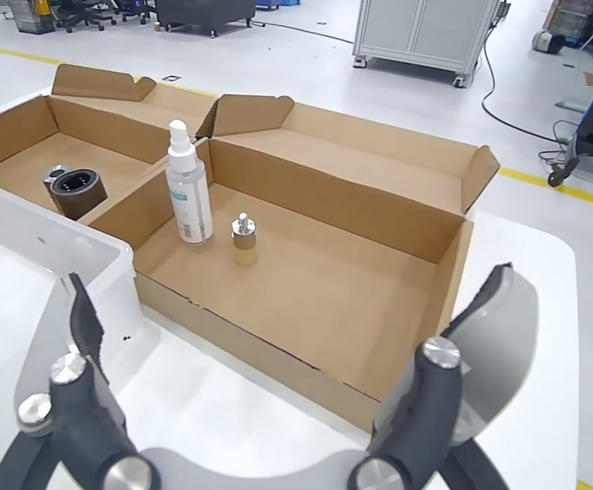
<question>Is it more than 800 millimeters from the camera to the small metal fitting near [246, 239]? Return a boolean.</question>
<answer>False</answer>
<question>closer one? the white spray bottle near [186, 191] / the surface at [534, 111]</question>
<answer>The white spray bottle near [186, 191]</answer>
<question>The surface at [336, 100] or the dark cylindrical sleeve near [76, 194]: which one is farther away from the camera?</question>
<answer>The surface at [336, 100]</answer>
<question>does the surface at [142, 179] sit closer to the lens than the surface at [58, 83] does
Return a boolean.</question>
<answer>True</answer>
<question>How far is the white spray bottle near [186, 191] located from the dark cylindrical sleeve near [76, 194] in mm?</question>
<answer>119 millimeters</answer>
<question>Less than 1000 millimeters from the camera: is that where the surface at [390, 48] is? Return a boolean.</question>
<answer>False</answer>
<question>Depth order question: does the surface at [257, 438] come after the surface at [468, 12] going away from the camera? Return a boolean.</question>
<answer>False</answer>
